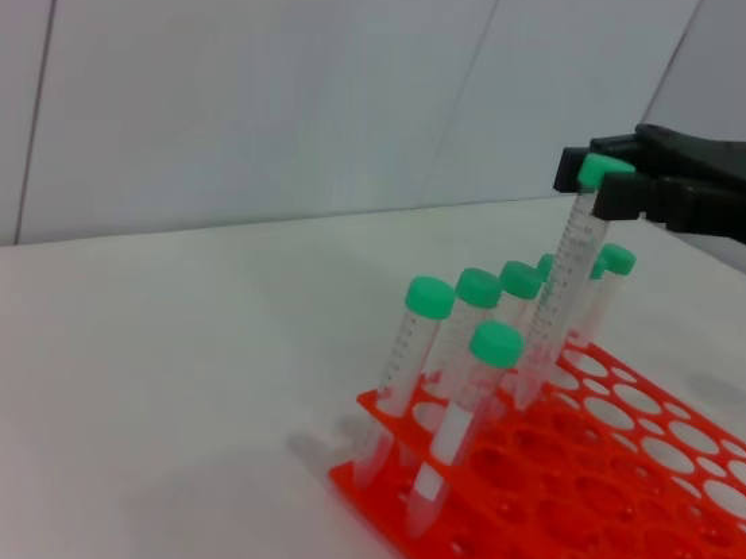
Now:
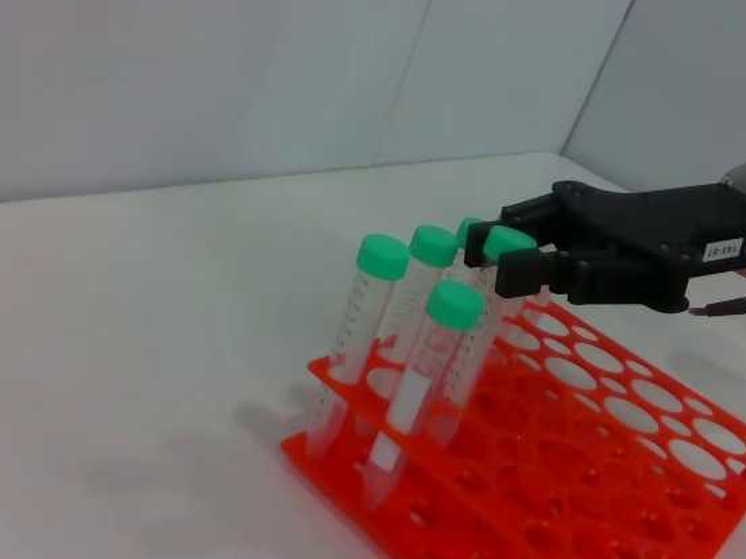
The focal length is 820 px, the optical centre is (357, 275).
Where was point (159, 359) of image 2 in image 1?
[217, 388]
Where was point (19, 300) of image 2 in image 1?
[90, 329]
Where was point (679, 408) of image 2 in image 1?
[715, 450]
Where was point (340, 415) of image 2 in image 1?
[386, 446]
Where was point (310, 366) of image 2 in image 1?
[359, 399]
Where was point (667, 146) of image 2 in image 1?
hidden
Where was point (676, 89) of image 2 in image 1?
[721, 137]
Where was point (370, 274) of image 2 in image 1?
[417, 314]
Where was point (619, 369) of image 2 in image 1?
[657, 410]
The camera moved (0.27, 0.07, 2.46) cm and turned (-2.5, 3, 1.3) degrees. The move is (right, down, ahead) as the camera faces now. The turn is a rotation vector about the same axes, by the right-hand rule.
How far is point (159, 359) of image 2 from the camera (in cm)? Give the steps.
In image 1: (217, 388)
Lens distortion: small
Without the rotation = (217, 388) rotated by (2.5, -3, -1.3) degrees = (175, 356)
Parallax in x = 175 - 159 = 16 px
Pixels from centre = 175 - 357 = -182 px
Depth = (focal length * move right - pixels from centre * move ahead) / parallax = (820 * 0.27 - (-182) * 2.46) / 16 = (221.4 - (-447.72)) / 16 = 669.12 / 16 = 41.8 cm
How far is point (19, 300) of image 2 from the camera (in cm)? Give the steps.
In image 1: (90, 329)
Lens distortion: small
Without the rotation = (90, 329) rotated by (2.5, -3, -1.3) degrees = (43, 300)
Parallax in x = 43 - 19 = 24 px
Pixels from centre = 43 - 357 = -314 px
Depth = (focal length * move right - pixels from centre * move ahead) / parallax = (820 * 0.27 - (-314) * 2.46) / 24 = (221.4 - (-772.44)) / 24 = 993.84 / 24 = 41.4 cm
